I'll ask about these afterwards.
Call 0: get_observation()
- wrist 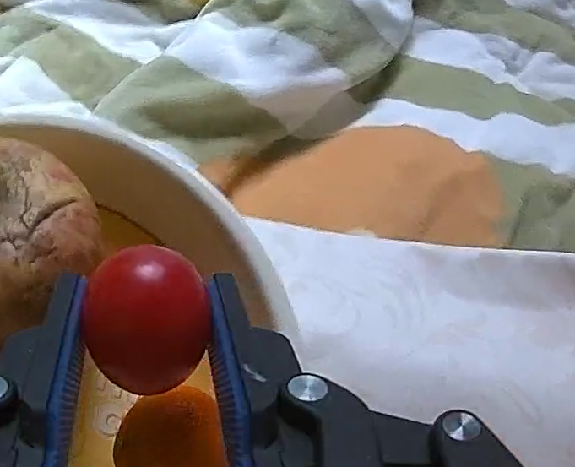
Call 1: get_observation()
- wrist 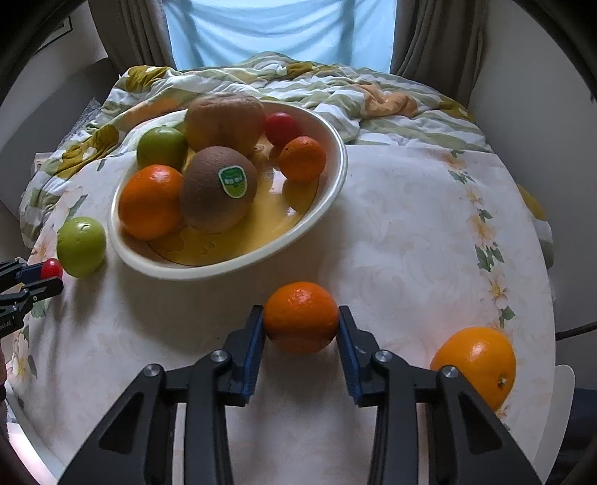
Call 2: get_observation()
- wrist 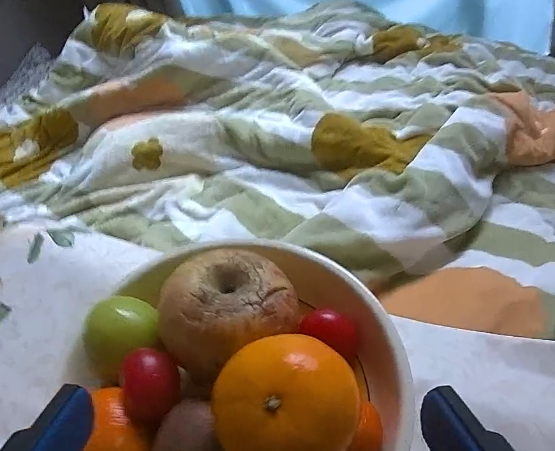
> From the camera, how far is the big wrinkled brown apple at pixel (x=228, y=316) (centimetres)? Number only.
16.8
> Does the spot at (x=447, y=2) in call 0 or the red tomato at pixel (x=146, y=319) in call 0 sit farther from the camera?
spot at (x=447, y=2) in call 0
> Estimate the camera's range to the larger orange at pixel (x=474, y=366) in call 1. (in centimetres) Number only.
7.6
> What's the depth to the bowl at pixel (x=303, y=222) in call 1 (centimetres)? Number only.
12.5
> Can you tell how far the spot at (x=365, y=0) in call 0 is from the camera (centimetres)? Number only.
43.3
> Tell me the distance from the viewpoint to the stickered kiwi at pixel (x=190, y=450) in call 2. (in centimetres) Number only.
14.3
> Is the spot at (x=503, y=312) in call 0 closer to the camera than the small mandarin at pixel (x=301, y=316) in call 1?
no
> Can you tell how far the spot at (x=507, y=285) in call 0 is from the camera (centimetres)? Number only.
20.2
